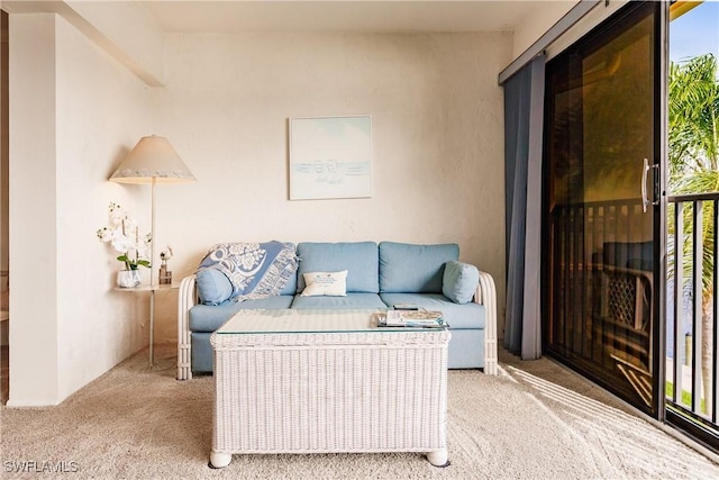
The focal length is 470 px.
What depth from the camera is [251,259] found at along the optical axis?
341cm

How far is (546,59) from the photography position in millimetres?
3389

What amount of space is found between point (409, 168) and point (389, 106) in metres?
0.55

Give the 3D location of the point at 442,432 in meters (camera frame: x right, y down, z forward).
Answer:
(0.33, 0.77, 1.87)

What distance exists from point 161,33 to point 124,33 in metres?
0.73

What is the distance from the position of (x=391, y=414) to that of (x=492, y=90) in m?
3.05

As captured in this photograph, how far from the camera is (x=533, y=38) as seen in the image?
3492 millimetres

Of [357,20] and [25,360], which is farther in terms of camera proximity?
[357,20]

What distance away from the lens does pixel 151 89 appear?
3.90 m

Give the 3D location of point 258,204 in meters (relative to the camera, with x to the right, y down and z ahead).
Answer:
(-0.85, -0.30, 3.93)

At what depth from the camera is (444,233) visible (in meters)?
3.97

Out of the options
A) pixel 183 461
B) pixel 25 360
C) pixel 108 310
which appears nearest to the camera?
pixel 183 461

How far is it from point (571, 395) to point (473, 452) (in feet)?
3.24

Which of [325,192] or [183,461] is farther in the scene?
[325,192]

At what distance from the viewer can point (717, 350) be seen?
2166 mm

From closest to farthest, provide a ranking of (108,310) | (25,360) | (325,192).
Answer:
1. (25,360)
2. (108,310)
3. (325,192)

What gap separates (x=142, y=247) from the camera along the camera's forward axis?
3.27m

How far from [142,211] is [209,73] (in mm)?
1279

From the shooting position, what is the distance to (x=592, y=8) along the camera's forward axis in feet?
8.70

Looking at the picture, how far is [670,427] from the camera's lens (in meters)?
2.18

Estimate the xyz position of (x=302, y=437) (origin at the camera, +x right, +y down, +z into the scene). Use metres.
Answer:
(-0.23, 0.79, 1.86)

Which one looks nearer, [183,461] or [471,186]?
[183,461]

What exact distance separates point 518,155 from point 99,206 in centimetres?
295
